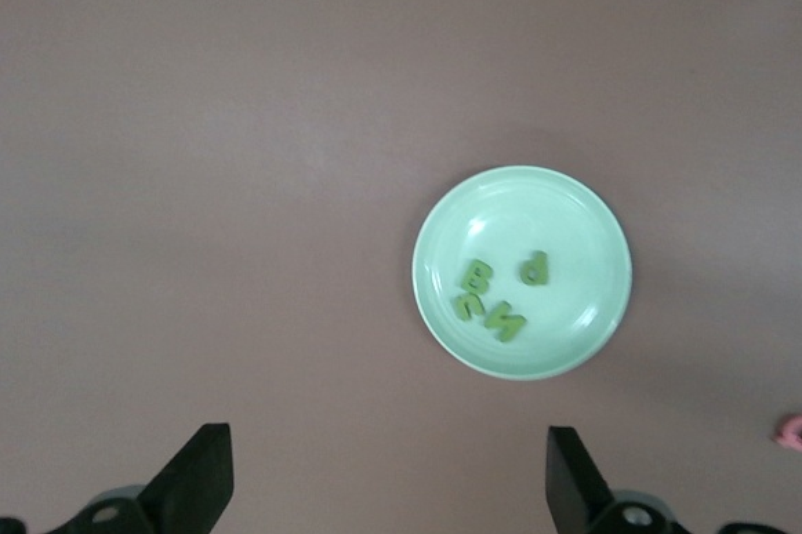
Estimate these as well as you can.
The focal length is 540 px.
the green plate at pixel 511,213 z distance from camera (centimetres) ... 51
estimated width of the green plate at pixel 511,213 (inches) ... 8
